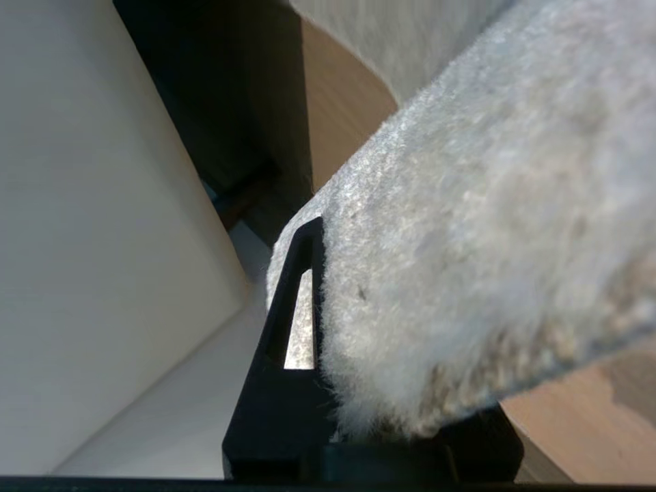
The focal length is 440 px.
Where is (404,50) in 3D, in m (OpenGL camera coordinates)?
(0.047, 0.119, -0.269)

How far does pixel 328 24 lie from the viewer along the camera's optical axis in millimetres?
305

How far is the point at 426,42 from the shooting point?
0.25 m

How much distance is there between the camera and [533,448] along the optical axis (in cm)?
57.3

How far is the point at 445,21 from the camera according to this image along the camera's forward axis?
0.23 metres

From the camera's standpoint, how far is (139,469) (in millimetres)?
542

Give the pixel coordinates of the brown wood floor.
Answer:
(626, 409)

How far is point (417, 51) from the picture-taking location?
0.26 m

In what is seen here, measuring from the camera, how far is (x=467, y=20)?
22.5cm

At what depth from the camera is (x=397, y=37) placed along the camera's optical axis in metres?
0.27
